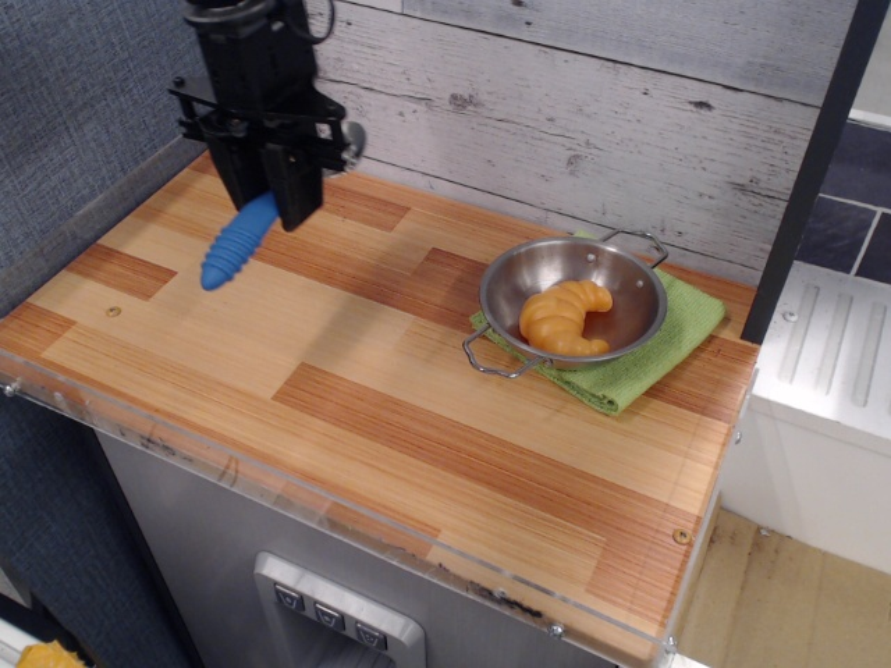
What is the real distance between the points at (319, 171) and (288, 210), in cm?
2.5
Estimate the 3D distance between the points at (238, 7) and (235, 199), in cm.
10.3
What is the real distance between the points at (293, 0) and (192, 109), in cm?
8.0
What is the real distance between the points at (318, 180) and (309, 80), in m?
0.049
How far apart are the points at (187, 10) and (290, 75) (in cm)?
5.3
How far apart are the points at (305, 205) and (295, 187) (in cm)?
2.4
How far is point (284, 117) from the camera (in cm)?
38.2
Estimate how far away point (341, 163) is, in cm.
38.9
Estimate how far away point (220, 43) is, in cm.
37.0
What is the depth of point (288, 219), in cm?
42.0
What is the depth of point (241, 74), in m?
0.376
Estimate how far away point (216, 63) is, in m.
0.379
